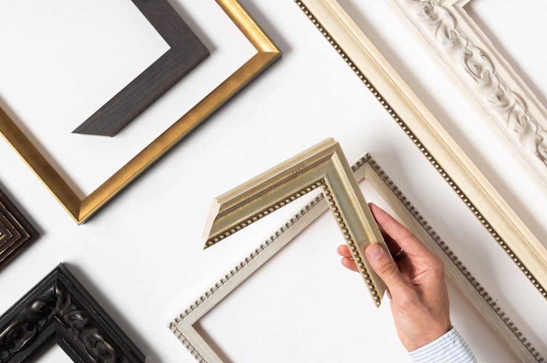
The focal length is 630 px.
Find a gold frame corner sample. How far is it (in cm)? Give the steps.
Pixel: (295, 186)
Edge pixels: (220, 195), (372, 217)
Size in the image = √((372 - 220)² + (217 - 195)²) = 154 px
Actual size ≈ 16.5 cm
Depth = focal length × actual size / size in the image = 630 × 16.5 / 154 = 67.5 cm
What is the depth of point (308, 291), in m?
0.810
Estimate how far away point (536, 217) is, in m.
0.773
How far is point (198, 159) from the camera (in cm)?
78.4
